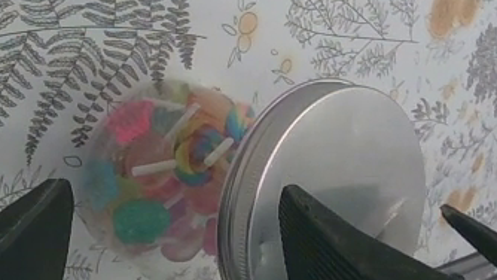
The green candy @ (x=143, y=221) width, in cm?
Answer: 1.7 centimetres
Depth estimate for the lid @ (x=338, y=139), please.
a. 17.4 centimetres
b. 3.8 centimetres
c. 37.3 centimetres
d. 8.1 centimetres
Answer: a
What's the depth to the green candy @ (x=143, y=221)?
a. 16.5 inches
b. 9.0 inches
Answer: b
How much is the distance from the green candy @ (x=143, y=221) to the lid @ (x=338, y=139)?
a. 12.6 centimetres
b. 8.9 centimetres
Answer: b
